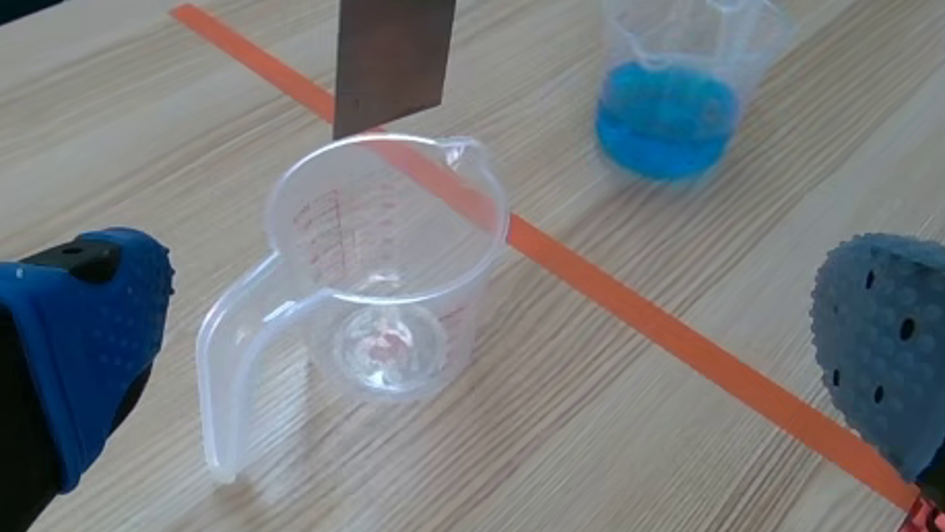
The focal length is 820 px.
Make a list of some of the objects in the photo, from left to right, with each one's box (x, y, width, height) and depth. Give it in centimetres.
1. orange tape strip: [171, 4, 747, 507], 35.8 cm
2. clear plastic measuring cup: [196, 134, 312, 349], 37.5 cm

